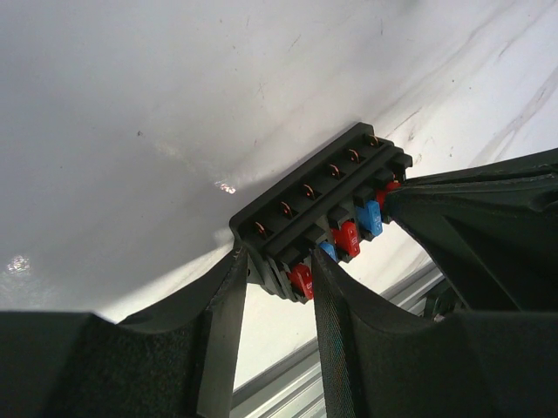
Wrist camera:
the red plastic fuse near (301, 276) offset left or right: 1.6 centimeters to the right
